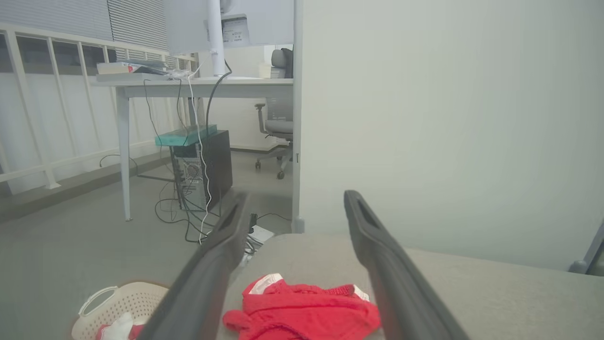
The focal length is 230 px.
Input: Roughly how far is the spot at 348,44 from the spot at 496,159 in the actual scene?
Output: 57.3 centimeters
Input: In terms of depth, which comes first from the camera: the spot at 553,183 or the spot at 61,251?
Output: the spot at 553,183
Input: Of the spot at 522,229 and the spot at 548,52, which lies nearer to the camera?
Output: the spot at 548,52
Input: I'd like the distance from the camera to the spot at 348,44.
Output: 70.3 centimeters
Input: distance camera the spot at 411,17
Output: 63.3 centimeters
